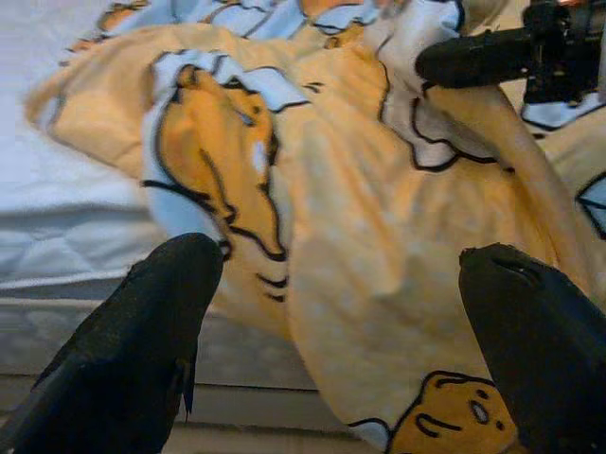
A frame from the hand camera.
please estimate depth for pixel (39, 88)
448 mm

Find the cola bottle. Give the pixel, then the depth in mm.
Not in the image

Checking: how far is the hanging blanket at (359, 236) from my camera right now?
281 mm

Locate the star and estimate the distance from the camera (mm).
Star not visible

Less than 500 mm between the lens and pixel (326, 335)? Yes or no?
Yes

